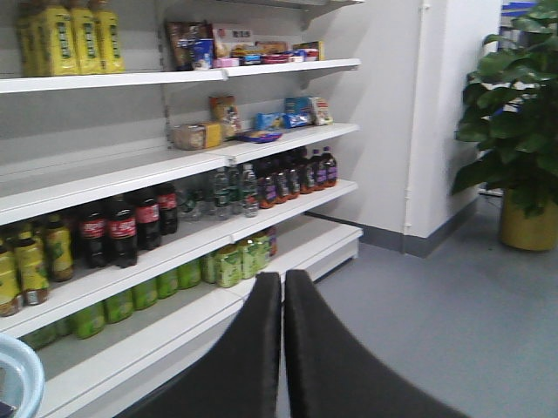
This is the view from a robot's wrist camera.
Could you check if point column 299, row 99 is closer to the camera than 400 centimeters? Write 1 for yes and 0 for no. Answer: 1
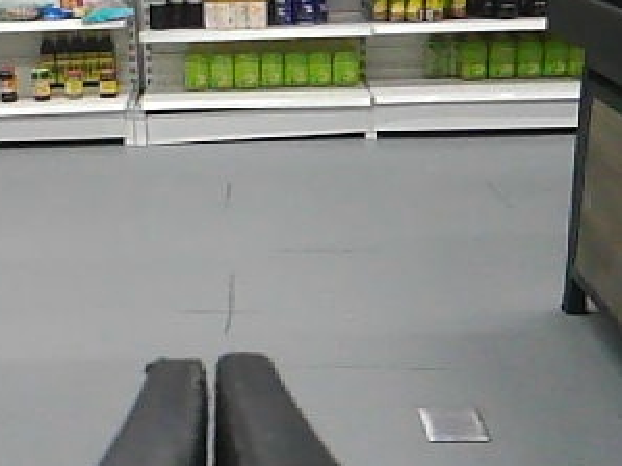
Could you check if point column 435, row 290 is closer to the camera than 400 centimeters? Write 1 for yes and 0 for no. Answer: 1
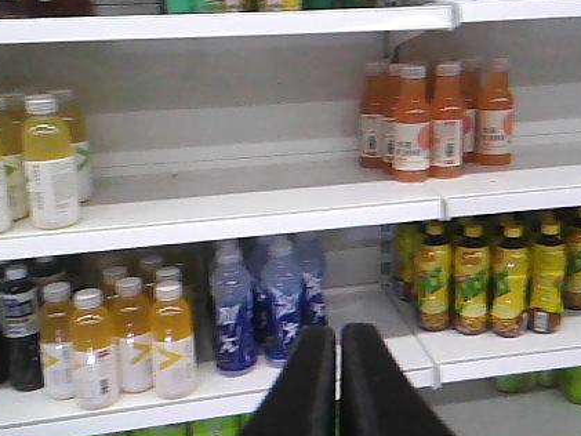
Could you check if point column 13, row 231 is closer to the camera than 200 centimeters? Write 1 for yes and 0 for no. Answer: 1
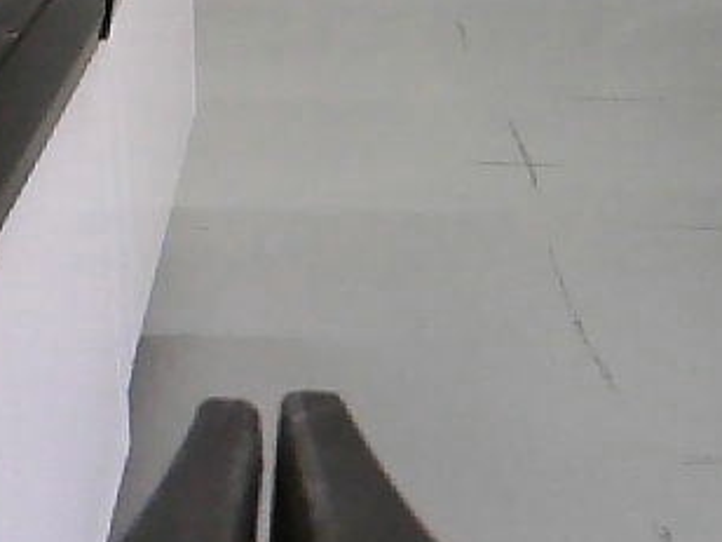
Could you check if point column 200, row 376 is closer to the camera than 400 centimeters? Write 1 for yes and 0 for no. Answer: 1
